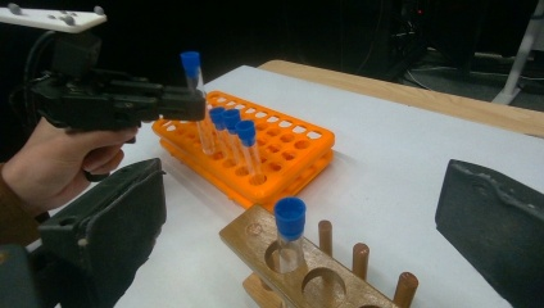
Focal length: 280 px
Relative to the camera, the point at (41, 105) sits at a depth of 22 centimetres.
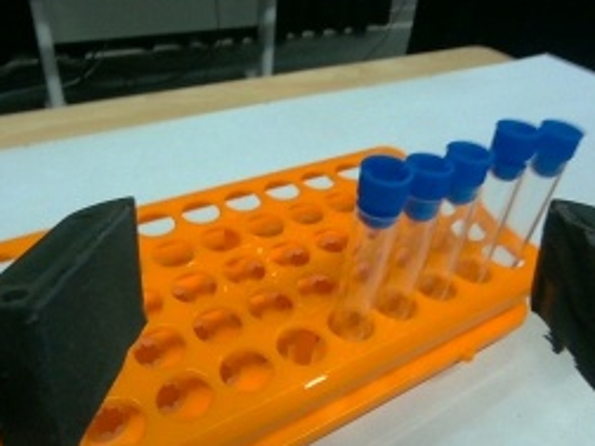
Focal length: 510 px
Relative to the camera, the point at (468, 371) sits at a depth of 24 centimetres.
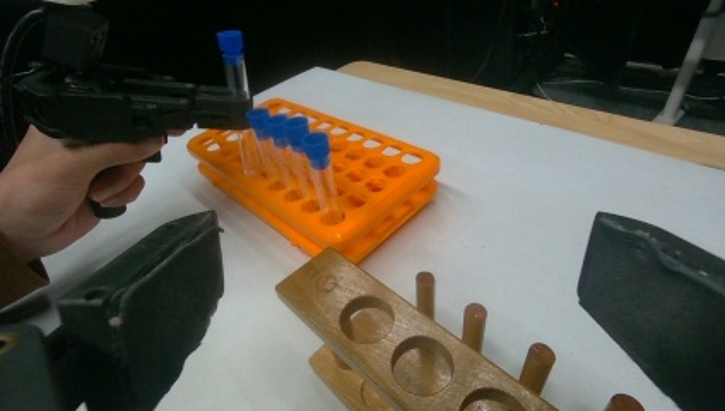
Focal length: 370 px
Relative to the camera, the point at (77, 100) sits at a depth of 22 centimetres.
